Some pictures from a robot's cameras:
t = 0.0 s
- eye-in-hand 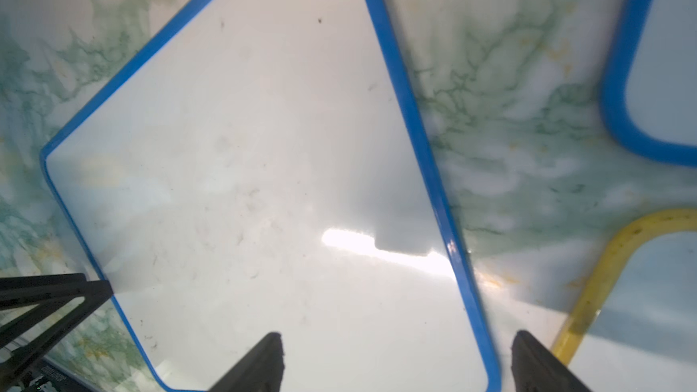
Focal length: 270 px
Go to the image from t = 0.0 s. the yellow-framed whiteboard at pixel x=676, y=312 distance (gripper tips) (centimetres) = 10
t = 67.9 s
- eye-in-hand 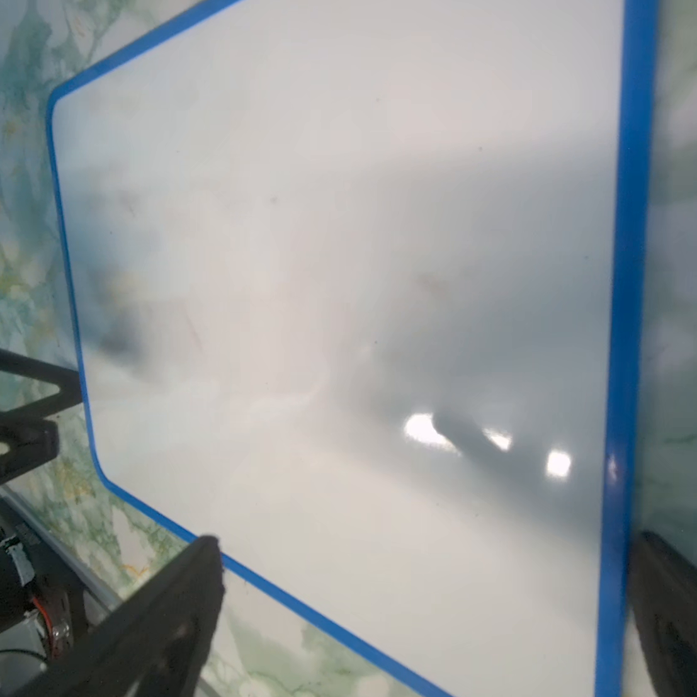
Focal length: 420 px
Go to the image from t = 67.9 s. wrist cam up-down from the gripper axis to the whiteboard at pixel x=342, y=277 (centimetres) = 4 up
